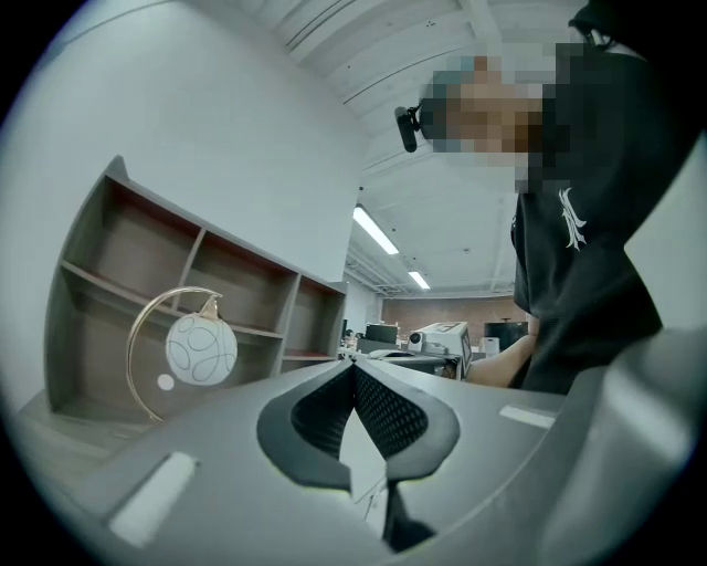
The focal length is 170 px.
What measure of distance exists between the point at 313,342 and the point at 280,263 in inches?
15.97

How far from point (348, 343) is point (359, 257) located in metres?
1.922

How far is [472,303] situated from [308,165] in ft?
16.801

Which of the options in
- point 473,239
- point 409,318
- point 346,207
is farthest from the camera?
point 409,318

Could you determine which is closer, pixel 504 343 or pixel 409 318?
pixel 504 343

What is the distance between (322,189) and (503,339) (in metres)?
5.083

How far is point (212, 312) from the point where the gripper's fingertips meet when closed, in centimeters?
30.3

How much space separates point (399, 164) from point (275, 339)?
2.063m

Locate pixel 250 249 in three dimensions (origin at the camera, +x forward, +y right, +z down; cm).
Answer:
(42.4, -29.1, -8.6)

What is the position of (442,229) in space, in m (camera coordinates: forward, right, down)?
(2.563, 1.505, -0.854)

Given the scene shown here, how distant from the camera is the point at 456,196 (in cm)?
187.0

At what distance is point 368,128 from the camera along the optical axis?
131.5cm

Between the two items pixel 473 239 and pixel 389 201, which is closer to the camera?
pixel 389 201

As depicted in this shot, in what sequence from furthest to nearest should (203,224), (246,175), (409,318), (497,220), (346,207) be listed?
(409,318) → (497,220) → (346,207) → (246,175) → (203,224)

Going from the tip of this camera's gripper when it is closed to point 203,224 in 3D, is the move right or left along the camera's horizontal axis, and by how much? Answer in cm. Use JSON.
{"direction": "left", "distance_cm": 38.0}

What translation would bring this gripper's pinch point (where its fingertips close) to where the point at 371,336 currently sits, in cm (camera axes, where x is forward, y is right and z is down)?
(275.0, 31.9, 95.5)

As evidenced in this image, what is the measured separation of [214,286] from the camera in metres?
0.437

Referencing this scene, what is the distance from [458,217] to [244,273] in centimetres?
277.2

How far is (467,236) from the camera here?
254.3 cm

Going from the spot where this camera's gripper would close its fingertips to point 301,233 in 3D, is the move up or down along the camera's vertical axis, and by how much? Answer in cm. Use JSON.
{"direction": "up", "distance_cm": 26.3}

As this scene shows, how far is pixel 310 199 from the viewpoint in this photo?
0.780 meters

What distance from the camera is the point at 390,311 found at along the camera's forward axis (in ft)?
17.737

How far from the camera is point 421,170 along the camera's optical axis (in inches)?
65.65

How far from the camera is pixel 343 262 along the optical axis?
0.943 metres

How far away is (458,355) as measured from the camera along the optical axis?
0.658 ft

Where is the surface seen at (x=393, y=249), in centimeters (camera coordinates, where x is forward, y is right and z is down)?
(261.7, 65.2, -49.3)

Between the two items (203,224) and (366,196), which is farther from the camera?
(366,196)
